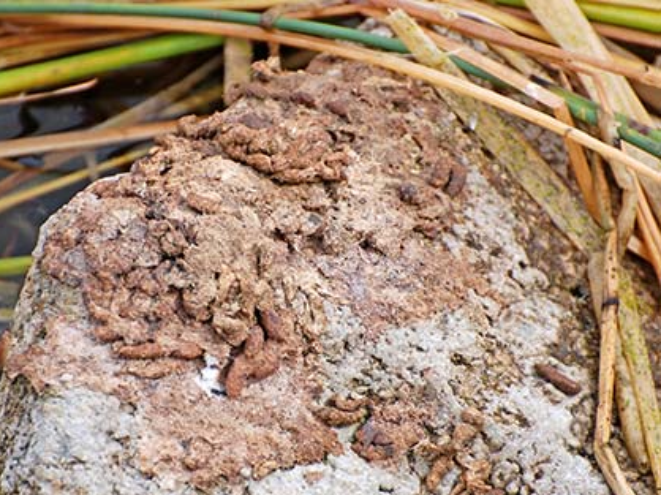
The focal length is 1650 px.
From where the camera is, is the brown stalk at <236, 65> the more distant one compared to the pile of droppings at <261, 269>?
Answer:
Yes.
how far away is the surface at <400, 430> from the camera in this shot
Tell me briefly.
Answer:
696 millimetres.
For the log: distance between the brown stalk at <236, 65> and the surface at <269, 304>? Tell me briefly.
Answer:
Estimated: 242 millimetres.
